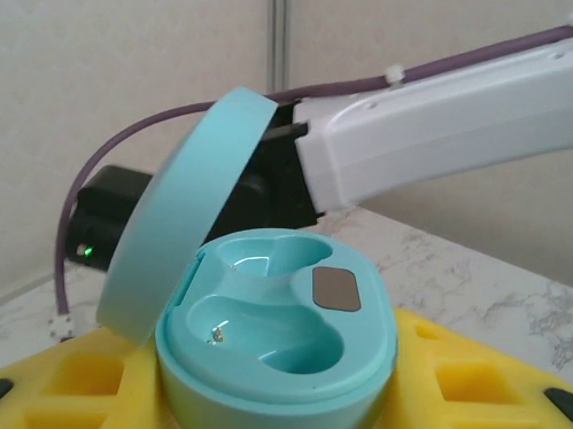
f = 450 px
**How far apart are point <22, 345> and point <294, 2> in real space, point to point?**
approximately 73.7 centimetres

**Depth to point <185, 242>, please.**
approximately 6.2 centimetres

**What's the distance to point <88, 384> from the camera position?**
approximately 6.7 centimetres

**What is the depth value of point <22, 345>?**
approximately 53.4 centimetres

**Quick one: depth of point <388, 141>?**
approximately 23.5 centimetres

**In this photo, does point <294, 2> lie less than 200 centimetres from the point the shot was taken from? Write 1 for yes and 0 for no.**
1

